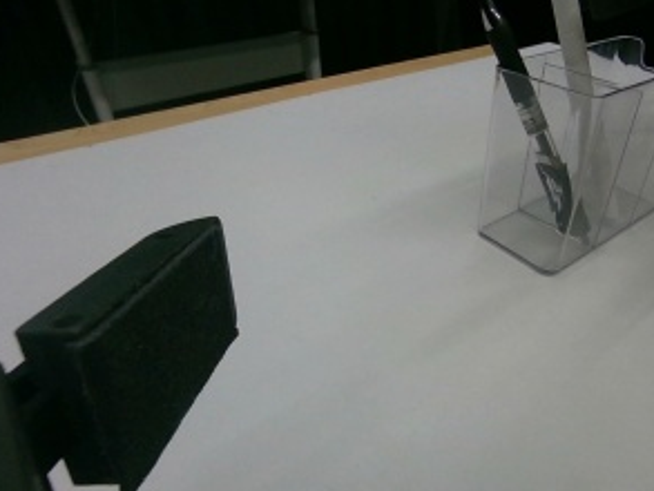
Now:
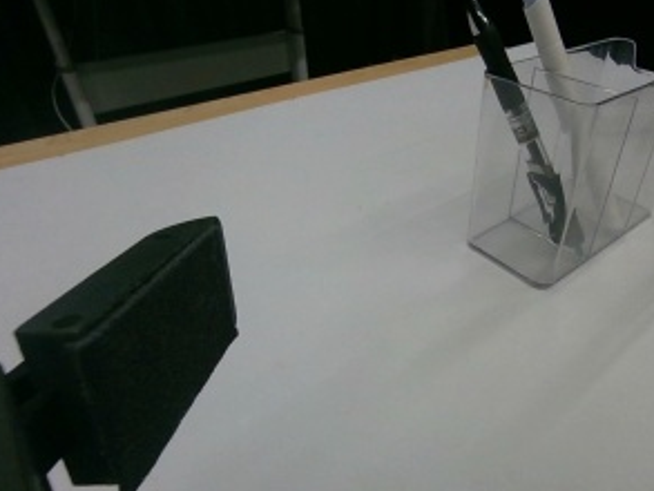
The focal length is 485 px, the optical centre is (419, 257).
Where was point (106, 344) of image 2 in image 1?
on the gripper
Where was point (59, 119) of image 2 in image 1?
[77, 114]
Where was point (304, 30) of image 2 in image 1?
[319, 31]
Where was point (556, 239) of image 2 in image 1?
[563, 229]
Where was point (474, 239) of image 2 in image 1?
[484, 229]
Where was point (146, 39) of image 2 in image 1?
[163, 38]
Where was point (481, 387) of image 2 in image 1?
[488, 364]
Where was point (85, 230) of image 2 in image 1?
[113, 216]
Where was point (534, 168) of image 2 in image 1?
[543, 159]
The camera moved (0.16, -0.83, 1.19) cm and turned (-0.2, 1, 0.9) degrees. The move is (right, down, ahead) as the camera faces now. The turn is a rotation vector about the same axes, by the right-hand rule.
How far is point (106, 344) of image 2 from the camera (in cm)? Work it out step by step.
Match in image 1: it moves with the camera, so can't triangulate
Depth ≈ 5.9 cm
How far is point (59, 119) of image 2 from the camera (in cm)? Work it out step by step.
Match in image 1: (77, 114)
Lens distortion: small
With the camera's turn undone = (77, 114) rotated by (0.2, -1, -0.9) degrees = (62, 116)
Parallax in x = 62 - 59 = 3 px, too small to triangulate
Depth ≈ 147.4 cm
